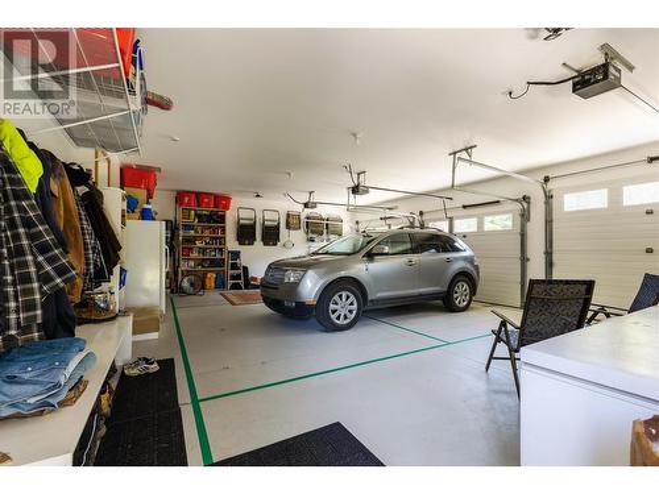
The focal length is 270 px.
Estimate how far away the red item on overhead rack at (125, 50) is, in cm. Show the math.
Edge pixels: (127, 27), (127, 78)
Actual size ≈ 26.3 cm
Size in pixels = 78 − 27 = 51 px
Distance from the camera = focal length × actual size / size in pixels = 270 × 26.3 / 51 = 139.2 cm
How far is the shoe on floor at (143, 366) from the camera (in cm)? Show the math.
Edge pixels: (122, 369), (158, 363)
Actual size ≈ 32.3 cm
Size in pixels = √((158 − 122)² + (369 − 363)²) = 36 px
Distance from the camera = focal length × actual size / size in pixels = 270 × 32.3 / 36 = 242.2 cm
